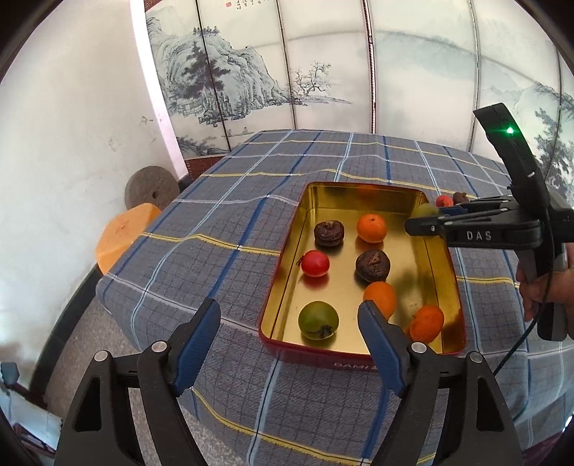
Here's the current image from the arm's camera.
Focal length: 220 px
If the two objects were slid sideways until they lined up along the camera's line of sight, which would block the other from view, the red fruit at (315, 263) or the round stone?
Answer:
the red fruit
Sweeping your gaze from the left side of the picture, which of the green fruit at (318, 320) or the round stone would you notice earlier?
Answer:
the round stone
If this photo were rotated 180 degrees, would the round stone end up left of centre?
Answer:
no
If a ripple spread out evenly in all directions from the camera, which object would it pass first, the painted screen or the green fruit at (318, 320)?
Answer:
the green fruit
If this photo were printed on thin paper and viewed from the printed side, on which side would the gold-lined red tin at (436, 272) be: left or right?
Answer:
right
